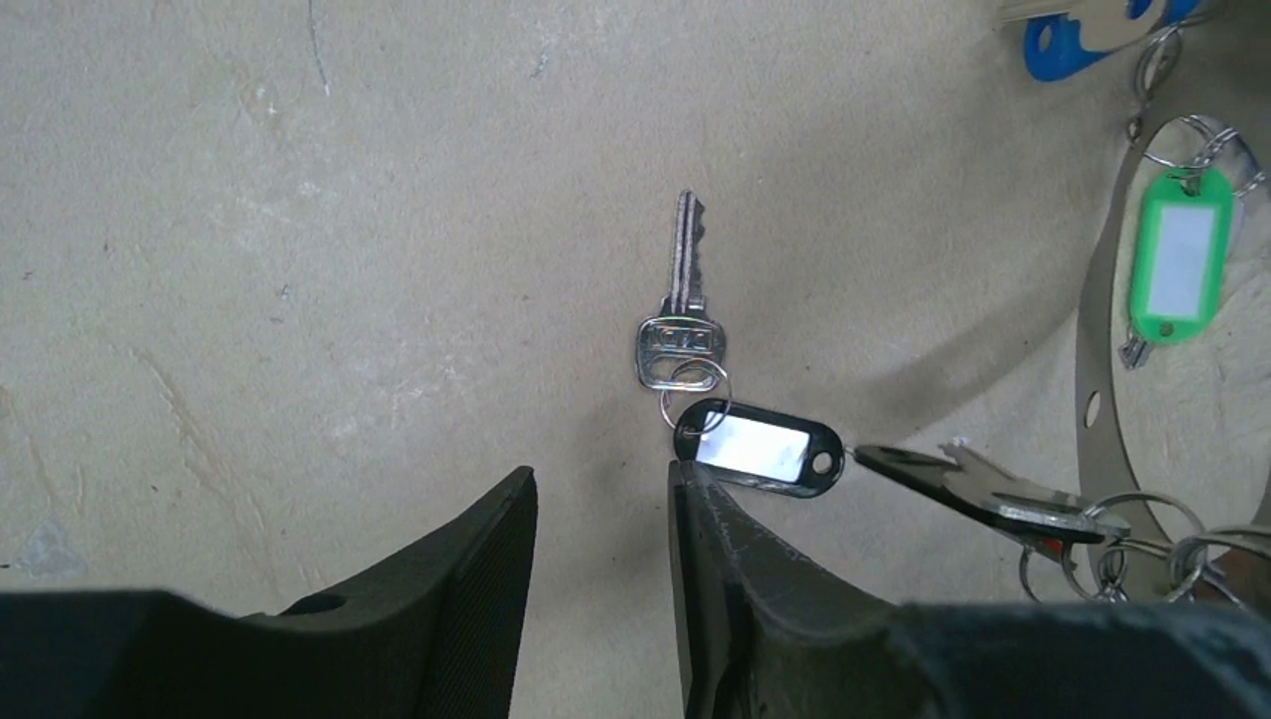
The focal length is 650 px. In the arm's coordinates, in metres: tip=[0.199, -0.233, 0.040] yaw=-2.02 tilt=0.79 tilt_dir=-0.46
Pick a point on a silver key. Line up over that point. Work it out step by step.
Silver key: at (681, 336)
Spot straight below the gripper: (613, 447)
Gap right in the image: about 0.018 m
Gap up in the image: about 0.030 m
Image right, in the arm's axes = (cos(yaw), sin(yaw)) = (cos(-2.02), sin(-2.02)) = (-0.434, -0.901)
Image up, in the arm's axes = (-sin(yaw), cos(yaw)) = (0.901, -0.434)
Move = gap right * image right + gap up * image up = 0.018 * (-0.434, -0.901) + 0.030 * (0.901, -0.434) = (0.019, -0.029) m
New position = tip + move = (0.199, -0.233) + (0.019, -0.029) = (0.218, -0.262) m
Length of the move = sqrt(0.019^2 + (-0.029)^2) = 0.035 m
Lined up before the move (within 0.02 m)? 0.035 >= 0.02, so no
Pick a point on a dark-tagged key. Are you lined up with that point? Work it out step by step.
Dark-tagged key: at (774, 453)
Spot straight below the gripper: (613, 447)
Gap right in the image: about 0.044 m
Gap up in the image: about -0.001 m
Image right, in the arm's axes = (cos(yaw), sin(yaw)) = (cos(-2.02), sin(-2.02)) = (-0.434, -0.901)
Image up, in the arm's axes = (-sin(yaw), cos(yaw)) = (0.901, -0.434)
Move = gap right * image right + gap up * image up = 0.044 * (-0.434, -0.901) + (-0.001) * (0.901, -0.434) = (-0.020, -0.039) m
New position = tip + move = (0.199, -0.233) + (-0.020, -0.039) = (0.179, -0.272) m
Length of the move = sqrt((-0.020)^2 + (-0.039)^2) = 0.044 m
Lined up (within 0.02 m)? 0.044 >= 0.02, so no
